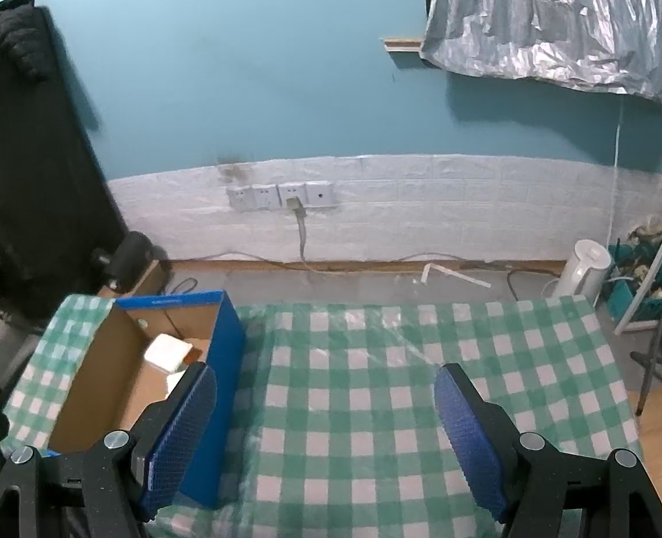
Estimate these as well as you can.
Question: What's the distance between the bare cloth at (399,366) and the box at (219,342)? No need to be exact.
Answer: 274 millimeters.

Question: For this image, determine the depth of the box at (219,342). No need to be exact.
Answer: 488 millimeters.

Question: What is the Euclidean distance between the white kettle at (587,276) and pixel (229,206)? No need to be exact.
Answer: 1119 millimeters.

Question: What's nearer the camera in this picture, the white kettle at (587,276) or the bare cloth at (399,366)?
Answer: The bare cloth.

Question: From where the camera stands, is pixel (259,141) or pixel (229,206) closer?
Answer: Pixel (259,141).

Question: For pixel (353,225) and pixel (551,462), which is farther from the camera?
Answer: Pixel (353,225).

